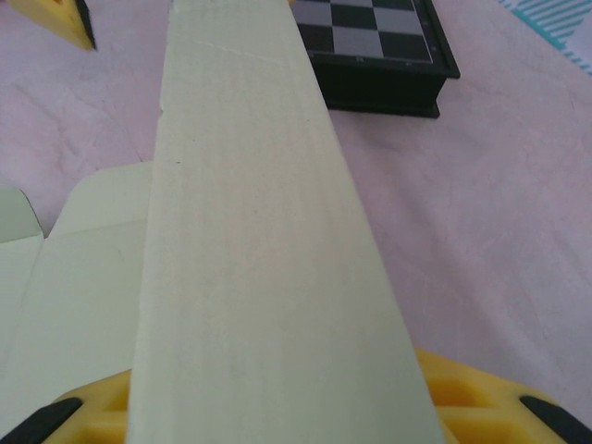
- the spot at pixel (x=216, y=206) observed depth: 68 mm
- the spot at pixel (x=73, y=228) observed depth: 214 mm
- the spot at pixel (x=511, y=20) observed depth: 427 mm
- the spot at pixel (x=573, y=363) observed depth: 208 mm
- the spot at pixel (x=566, y=63) observed depth: 385 mm
- the spot at pixel (x=51, y=80) observed depth: 303 mm
- the spot at pixel (x=339, y=194) z-depth: 72 mm
- range the spot at pixel (x=339, y=194) to the spot at pixel (x=216, y=206): 24 mm
